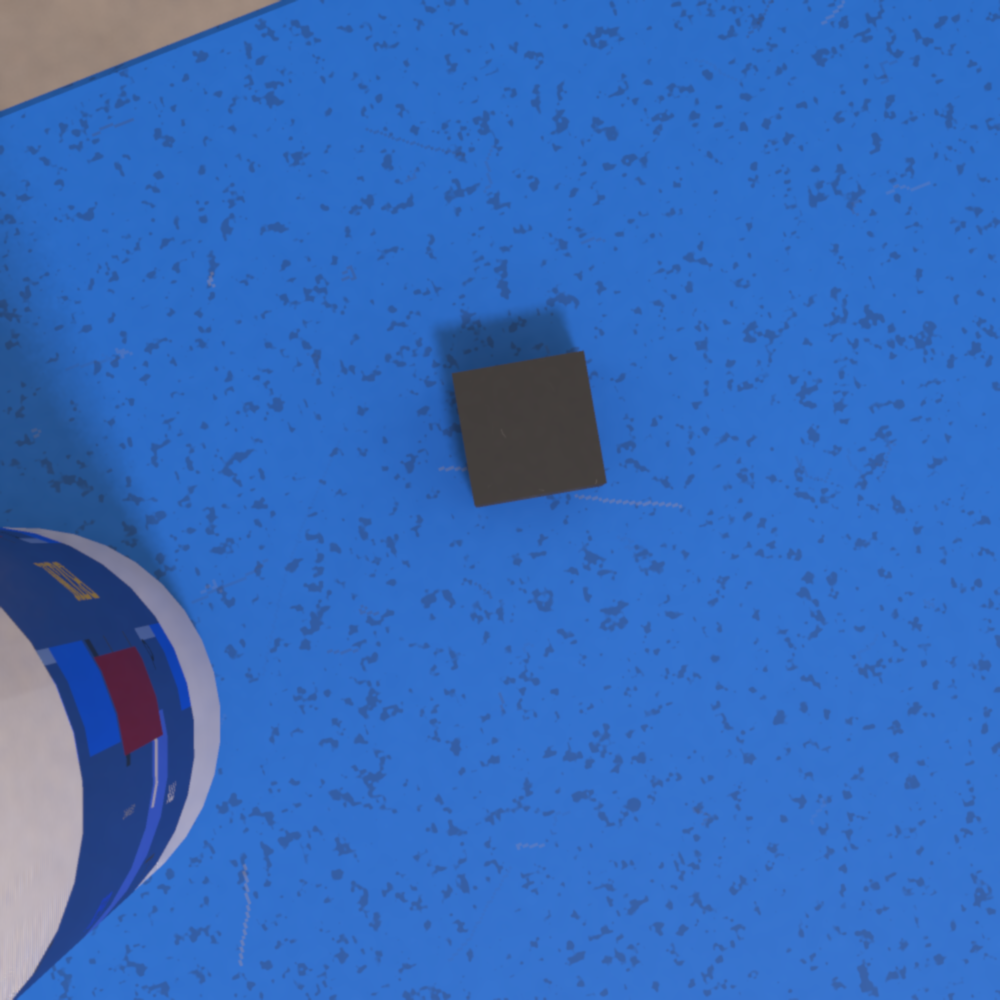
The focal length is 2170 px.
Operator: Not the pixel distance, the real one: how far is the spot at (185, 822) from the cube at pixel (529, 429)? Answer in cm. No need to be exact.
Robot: 11 centimeters
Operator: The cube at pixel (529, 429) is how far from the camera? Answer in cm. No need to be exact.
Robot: 46 centimeters
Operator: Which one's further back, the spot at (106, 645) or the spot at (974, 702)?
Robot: The spot at (974, 702)
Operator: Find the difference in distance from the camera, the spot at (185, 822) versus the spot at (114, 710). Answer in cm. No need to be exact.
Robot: 9 centimeters
